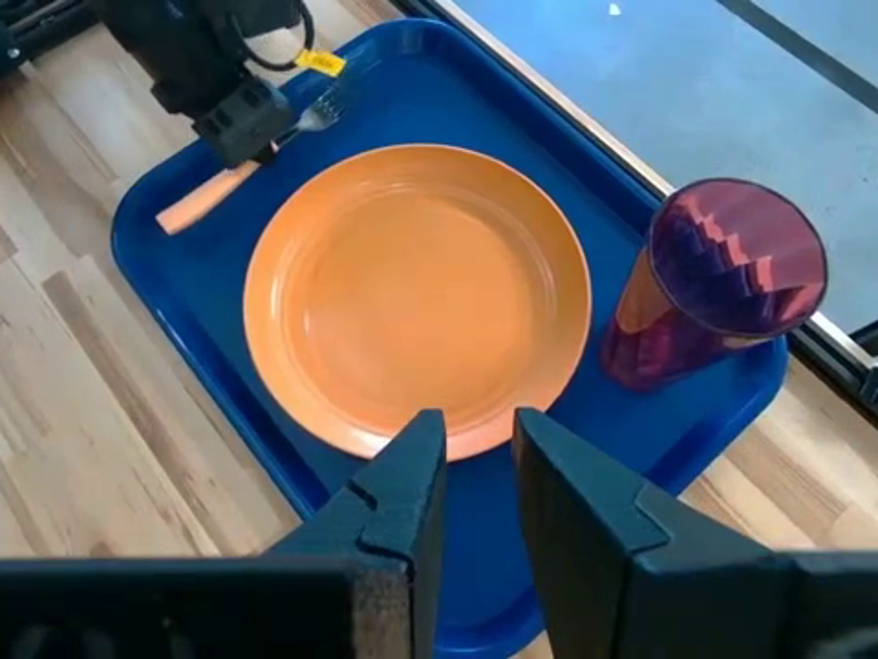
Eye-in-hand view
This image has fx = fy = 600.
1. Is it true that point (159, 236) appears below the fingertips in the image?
no
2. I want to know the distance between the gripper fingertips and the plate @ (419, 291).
about 13.9 inches
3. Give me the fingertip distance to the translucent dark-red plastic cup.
about 9.3 inches
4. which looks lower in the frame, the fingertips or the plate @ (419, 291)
the fingertips
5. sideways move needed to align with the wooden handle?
8.1 inches to the left
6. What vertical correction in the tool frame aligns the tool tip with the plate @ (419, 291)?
3.0 inches down
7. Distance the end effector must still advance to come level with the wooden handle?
about 15.2 inches
